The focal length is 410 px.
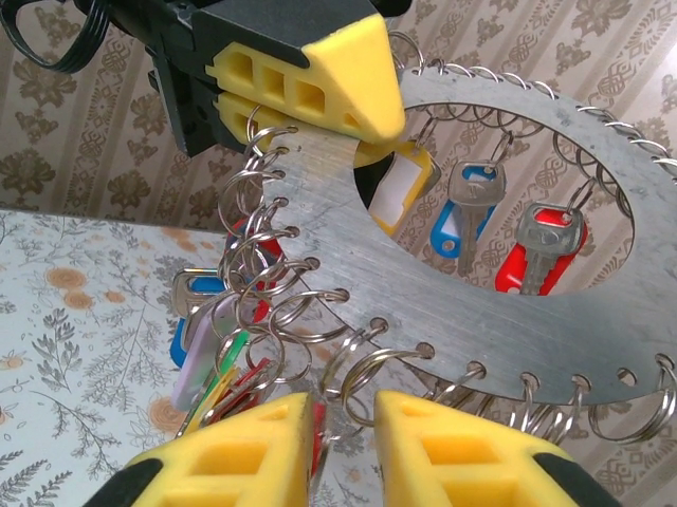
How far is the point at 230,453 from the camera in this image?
0.07 m

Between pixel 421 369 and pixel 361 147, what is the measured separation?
0.08 meters

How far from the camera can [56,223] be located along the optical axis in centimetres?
54.8

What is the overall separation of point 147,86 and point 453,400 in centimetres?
68.0

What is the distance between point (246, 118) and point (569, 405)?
130mm

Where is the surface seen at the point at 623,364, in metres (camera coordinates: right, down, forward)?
(0.062, 0.025, 0.090)

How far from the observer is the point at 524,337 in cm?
9.2

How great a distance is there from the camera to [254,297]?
10.3 centimetres

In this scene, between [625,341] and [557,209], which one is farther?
[557,209]

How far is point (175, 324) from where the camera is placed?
0.49 metres

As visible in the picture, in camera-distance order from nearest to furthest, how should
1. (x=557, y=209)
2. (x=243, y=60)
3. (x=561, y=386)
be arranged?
1. (x=561, y=386)
2. (x=243, y=60)
3. (x=557, y=209)

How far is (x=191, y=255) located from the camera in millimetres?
641

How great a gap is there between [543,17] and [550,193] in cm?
25.7

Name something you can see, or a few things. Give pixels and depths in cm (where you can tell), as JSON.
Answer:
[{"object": "split ring", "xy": [361, 382]}, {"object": "keys", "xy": [540, 247], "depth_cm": 15.6}]

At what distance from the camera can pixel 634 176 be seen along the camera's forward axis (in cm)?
13.4

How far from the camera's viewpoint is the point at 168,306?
51.3 centimetres

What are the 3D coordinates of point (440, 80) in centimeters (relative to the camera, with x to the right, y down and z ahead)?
(3.9, -6.8, 16.2)

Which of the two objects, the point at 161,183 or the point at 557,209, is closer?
the point at 557,209
